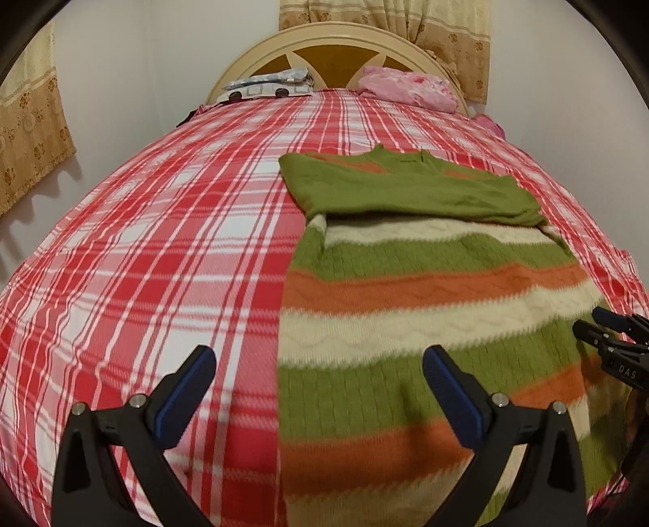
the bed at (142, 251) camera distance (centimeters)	23.7
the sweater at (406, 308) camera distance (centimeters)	17.2
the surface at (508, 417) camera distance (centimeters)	5.0
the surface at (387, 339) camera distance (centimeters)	15.6
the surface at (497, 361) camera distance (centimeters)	13.0
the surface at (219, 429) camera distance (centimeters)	12.1
